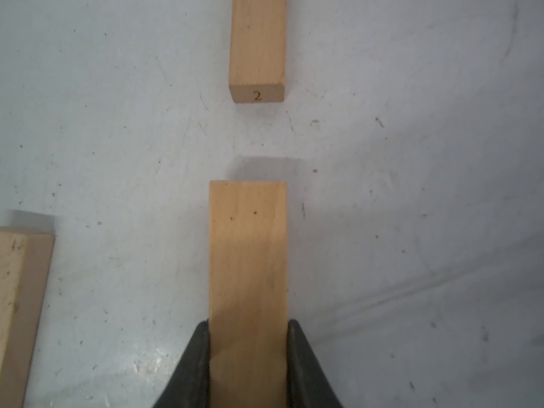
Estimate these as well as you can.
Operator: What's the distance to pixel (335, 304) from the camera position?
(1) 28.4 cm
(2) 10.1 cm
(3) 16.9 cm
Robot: 2
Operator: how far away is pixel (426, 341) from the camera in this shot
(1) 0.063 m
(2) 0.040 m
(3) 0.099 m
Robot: 3
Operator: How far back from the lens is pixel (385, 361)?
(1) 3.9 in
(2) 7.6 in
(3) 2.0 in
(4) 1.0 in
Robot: 1
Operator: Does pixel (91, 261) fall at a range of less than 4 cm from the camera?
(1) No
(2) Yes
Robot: 1
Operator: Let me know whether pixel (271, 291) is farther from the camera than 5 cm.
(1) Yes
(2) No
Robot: 1
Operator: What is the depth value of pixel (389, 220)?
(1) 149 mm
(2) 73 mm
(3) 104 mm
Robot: 3
